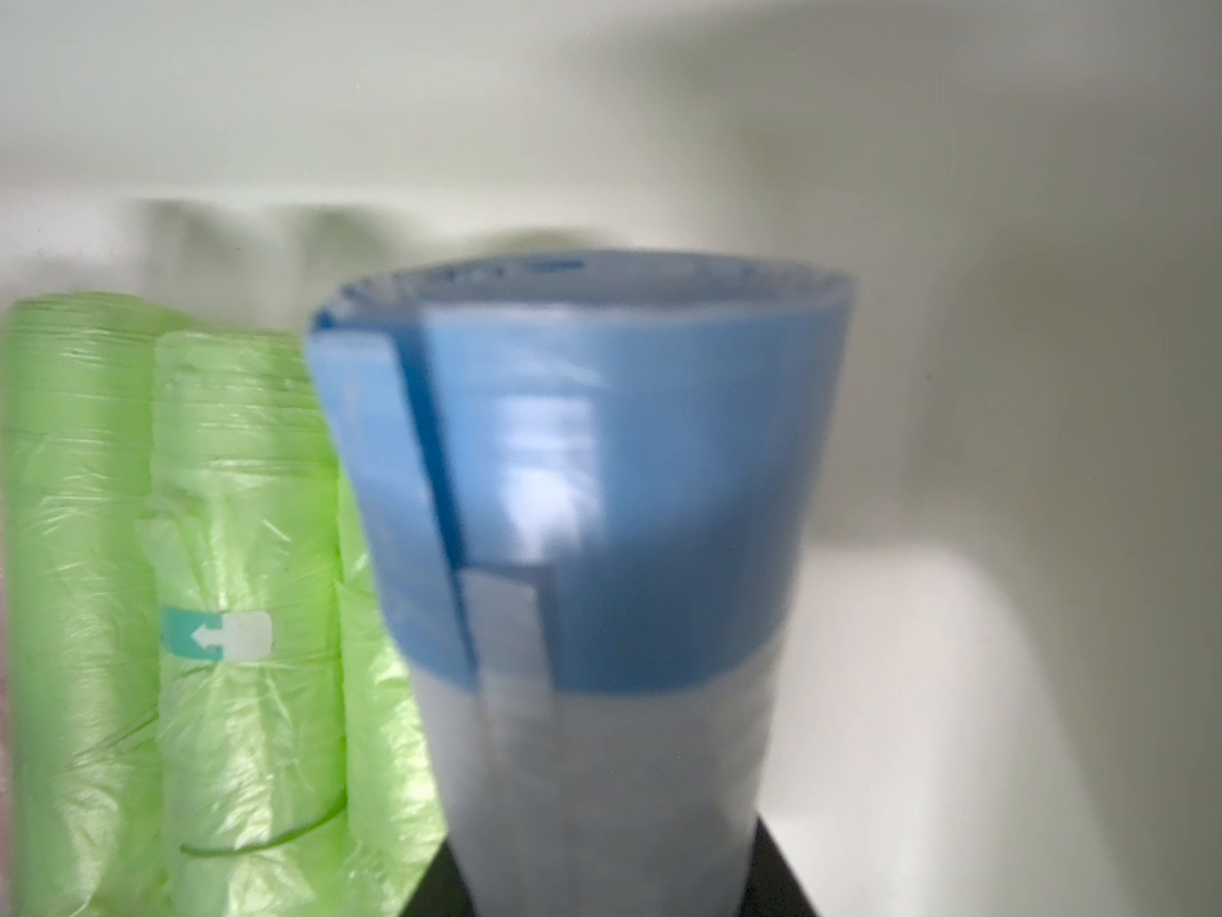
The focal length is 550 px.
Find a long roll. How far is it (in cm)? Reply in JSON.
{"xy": [243, 524], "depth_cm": 11.6}
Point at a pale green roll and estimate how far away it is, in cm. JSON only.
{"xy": [393, 801], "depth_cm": 11.0}
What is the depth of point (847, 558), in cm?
13.3
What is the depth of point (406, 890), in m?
0.110
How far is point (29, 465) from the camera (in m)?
0.127
